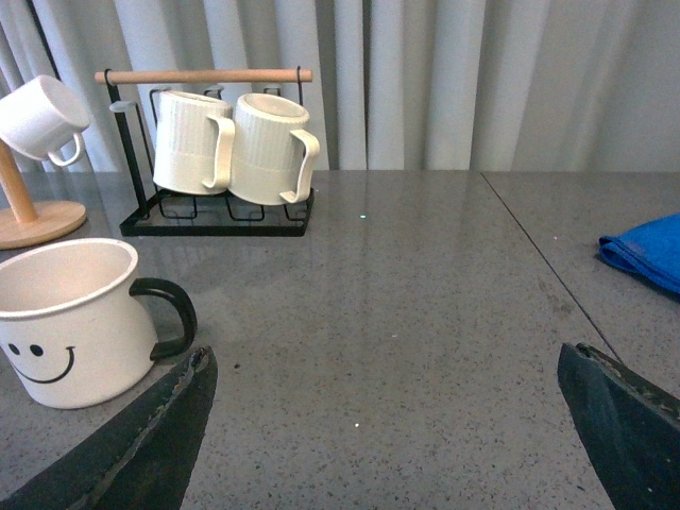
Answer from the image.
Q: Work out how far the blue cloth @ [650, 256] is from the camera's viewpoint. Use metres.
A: Looks like 0.405 m.
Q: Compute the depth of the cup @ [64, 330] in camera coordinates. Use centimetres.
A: The camera is 25.0 cm from the cup @ [64, 330].
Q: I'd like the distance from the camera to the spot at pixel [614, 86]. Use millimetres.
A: It's 666 mm away.
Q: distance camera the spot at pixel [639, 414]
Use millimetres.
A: It's roughly 75 mm from the lens.
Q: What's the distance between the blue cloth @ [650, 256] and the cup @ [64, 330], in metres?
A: I'd say 0.492 m.
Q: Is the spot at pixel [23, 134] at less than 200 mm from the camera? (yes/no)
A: No
